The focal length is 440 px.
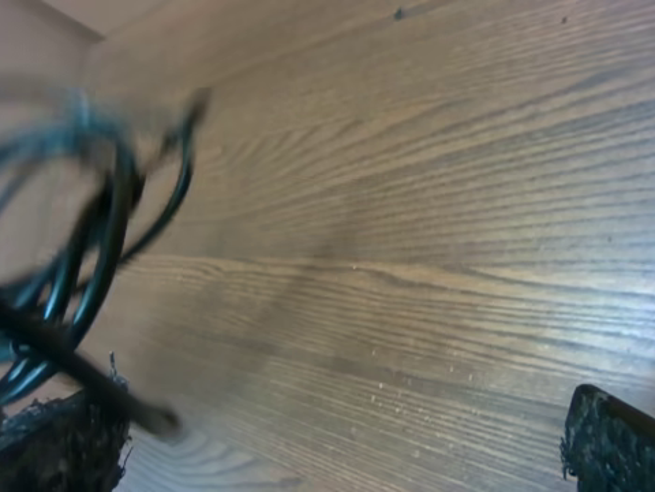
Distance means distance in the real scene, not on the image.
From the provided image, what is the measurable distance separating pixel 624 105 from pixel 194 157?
42.7 cm

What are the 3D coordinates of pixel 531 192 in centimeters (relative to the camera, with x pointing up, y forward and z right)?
(3.3, 26.2, 12.5)

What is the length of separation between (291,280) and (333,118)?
5.71 inches

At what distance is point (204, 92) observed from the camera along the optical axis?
0.54 m

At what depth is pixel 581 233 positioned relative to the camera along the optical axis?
0.24m

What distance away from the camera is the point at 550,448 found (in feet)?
0.75

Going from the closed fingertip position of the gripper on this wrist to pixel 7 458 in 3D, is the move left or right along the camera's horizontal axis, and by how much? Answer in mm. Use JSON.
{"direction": "left", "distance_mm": 51}

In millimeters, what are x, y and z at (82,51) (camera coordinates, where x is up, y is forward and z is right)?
(355, 827, -445)

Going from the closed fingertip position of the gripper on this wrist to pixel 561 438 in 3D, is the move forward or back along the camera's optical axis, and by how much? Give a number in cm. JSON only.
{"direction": "forward", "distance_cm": 13.2}

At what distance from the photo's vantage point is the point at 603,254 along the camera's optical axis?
0.756 ft

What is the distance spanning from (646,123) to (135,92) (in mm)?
647

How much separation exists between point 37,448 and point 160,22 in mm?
718

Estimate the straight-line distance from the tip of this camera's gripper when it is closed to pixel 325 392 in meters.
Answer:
0.25

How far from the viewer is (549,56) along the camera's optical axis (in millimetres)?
271

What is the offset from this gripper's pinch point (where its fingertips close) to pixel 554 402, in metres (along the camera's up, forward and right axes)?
(-0.050, 0.137, 0.118)

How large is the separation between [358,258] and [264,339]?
115 mm

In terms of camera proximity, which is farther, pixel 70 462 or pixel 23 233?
pixel 23 233

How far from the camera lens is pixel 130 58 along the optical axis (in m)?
0.70

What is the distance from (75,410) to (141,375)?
46.3 cm

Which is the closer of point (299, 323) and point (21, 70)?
point (299, 323)

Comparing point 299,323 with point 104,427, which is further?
point 299,323

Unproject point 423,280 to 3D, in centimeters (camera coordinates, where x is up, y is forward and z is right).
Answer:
(-2.4, 29.8, 6.6)

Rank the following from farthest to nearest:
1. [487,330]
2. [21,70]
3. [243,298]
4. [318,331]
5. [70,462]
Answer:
[21,70] → [243,298] → [318,331] → [487,330] → [70,462]

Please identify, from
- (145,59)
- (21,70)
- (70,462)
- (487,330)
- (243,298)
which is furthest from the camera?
(21,70)

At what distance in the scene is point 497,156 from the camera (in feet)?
0.92

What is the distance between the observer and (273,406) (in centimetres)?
36.2

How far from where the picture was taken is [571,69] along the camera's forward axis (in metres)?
0.26
